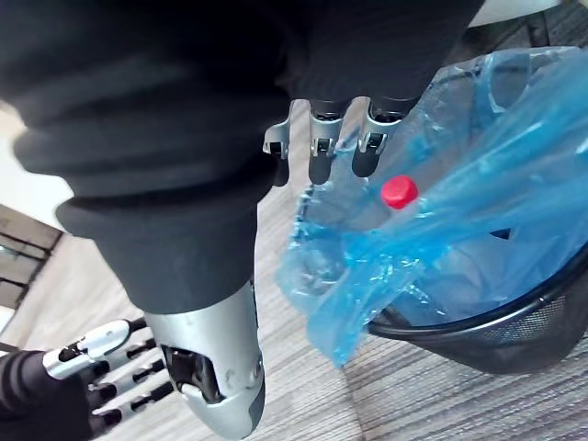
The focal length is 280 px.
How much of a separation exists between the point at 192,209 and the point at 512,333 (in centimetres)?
22.9

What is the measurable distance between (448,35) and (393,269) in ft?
0.450

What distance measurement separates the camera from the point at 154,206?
0.204ft

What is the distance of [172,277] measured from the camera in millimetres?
107

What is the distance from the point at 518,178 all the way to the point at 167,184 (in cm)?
16.8

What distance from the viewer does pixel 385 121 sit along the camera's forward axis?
0.130m

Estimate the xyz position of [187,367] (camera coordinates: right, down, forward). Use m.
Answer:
(-0.051, 0.070, 0.141)

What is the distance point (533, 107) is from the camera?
0.464 feet

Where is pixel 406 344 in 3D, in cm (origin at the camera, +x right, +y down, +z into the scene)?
(18.4, 17.7, 42.8)

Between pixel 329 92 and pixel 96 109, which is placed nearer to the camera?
pixel 96 109

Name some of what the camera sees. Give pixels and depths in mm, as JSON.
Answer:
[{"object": "small bin", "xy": [496, 323], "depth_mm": 176}]

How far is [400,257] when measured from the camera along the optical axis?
17.6cm

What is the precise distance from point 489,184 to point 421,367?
0.348 metres

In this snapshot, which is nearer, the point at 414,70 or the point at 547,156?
the point at 414,70

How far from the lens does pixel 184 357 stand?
138 mm

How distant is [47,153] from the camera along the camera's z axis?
54 mm

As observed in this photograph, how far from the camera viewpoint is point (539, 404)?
11.86 inches

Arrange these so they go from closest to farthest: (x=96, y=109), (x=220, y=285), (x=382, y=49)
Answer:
(x=96, y=109) → (x=382, y=49) → (x=220, y=285)
